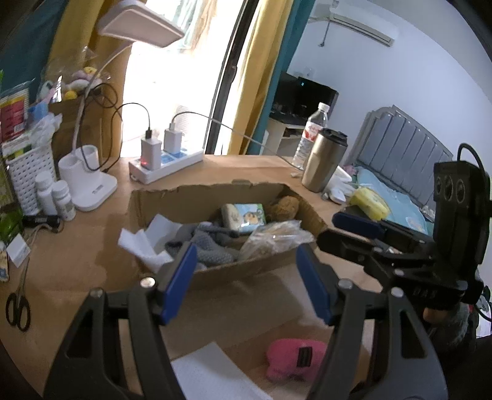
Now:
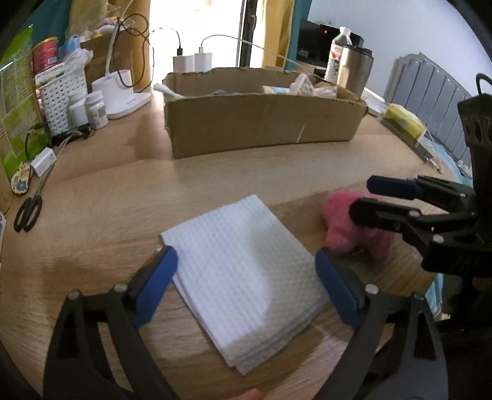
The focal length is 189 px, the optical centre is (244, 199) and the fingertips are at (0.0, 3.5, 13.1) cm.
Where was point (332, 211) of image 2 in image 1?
[272, 357]
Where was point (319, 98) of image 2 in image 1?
[278, 253]
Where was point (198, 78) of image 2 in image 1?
[162, 197]
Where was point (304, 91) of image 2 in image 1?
[263, 250]
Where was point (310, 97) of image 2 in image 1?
[269, 256]
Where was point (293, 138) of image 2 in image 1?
[250, 274]
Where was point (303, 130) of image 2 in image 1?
[261, 268]
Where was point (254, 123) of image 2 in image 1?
[214, 278]
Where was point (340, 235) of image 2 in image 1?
[277, 373]
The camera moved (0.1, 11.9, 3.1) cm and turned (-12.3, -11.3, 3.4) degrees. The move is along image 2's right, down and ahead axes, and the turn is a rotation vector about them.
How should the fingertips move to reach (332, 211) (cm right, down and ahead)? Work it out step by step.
Match in image 1: (272, 357)
Lens distortion: too large to triangulate
Depth by eye ≈ 13.4 cm
Right of the camera ≈ 6.7 cm
Down from the camera ≈ 1.0 cm
From the fingertips = (right, down, depth) - fingertips = (6.7, 1.0, 13.4) - (0.0, 3.5, 13.1) = (6.7, -2.5, 0.3) cm
Between the fingers? no
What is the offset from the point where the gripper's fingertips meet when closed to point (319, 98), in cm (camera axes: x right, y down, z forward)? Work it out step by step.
Match in image 1: (278, 253)
Lens distortion: too large to triangulate
Depth by eye ≈ 16.7 cm
Right of the camera ≈ 7.8 cm
Down from the camera ≈ -10.6 cm
From the fingertips = (right, down, depth) - fingertips = (7.8, -10.6, 16.7) - (0.0, 3.5, 13.1) = (7.8, -14.1, 3.6) cm
Between the fingers? no
